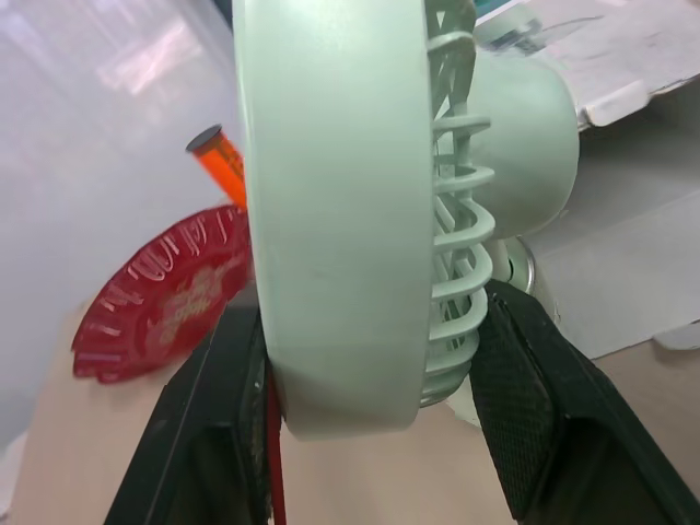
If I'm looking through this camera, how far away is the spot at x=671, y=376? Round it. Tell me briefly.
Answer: Looks like 9 inches.
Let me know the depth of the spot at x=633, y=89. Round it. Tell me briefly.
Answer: 10 inches or so.
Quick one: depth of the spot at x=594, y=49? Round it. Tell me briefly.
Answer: 12 inches.
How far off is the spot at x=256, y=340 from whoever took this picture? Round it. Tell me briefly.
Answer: I'd say 3 inches.
